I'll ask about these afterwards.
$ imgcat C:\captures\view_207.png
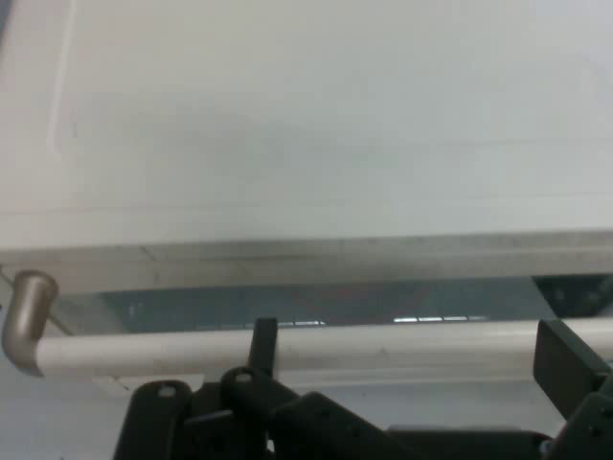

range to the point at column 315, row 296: 56.5 centimetres.
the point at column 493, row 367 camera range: 26.2 centimetres.
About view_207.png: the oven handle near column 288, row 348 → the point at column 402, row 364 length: 5.3 centimetres.
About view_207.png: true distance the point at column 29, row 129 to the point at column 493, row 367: 26.5 centimetres.
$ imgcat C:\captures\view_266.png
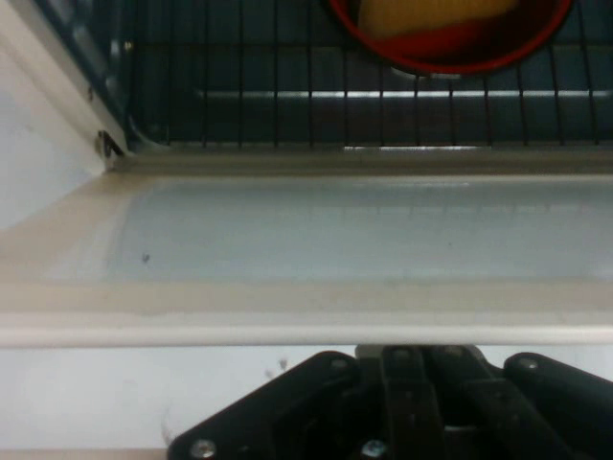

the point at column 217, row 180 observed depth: 37.3 centimetres.
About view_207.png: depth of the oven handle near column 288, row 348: 26.3 centimetres.
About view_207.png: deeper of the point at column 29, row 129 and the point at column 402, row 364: The point at column 29, row 129.
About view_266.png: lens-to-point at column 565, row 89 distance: 38.7 centimetres.
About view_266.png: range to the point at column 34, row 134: 42.4 centimetres.
